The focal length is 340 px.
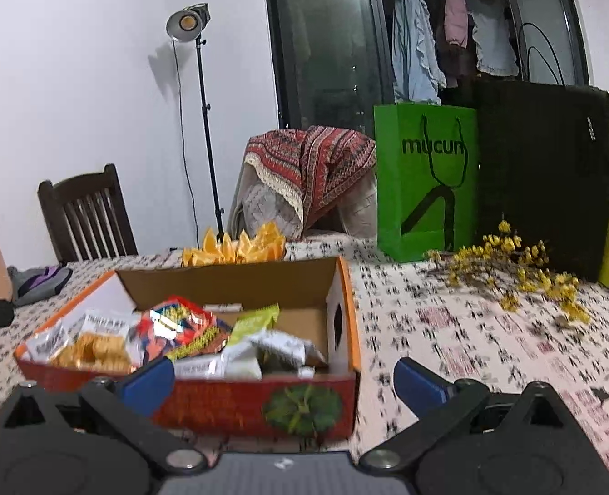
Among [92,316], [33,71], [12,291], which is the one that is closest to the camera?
[92,316]

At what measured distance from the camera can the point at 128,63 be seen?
126.8 cm

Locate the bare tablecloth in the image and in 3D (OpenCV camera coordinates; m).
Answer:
[489,343], at (0.213, 0.104, 0.333)

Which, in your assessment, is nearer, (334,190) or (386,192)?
(386,192)

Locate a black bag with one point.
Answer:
(543, 170)

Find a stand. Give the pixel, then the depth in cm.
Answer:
[189, 25], 137.4 cm

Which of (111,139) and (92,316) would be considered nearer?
(92,316)

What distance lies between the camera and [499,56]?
7.458ft

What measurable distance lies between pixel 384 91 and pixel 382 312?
1.81 m

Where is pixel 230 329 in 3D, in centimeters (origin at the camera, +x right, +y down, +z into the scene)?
(-8.5, 9.4, 37.6)

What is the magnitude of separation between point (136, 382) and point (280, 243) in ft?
1.51

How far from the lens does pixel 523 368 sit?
28.3 cm

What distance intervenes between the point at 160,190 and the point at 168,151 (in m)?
0.25

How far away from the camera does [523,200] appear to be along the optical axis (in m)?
0.48

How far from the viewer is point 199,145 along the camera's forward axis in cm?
173.4

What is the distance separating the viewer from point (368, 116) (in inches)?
77.85

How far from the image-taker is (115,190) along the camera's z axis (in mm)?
1142

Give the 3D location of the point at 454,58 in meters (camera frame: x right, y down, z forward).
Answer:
(1.269, -1.610, 2.318)

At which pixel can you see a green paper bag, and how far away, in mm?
(425, 180), 534 mm

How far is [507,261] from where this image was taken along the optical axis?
0.45m

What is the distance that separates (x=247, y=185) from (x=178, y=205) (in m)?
0.78
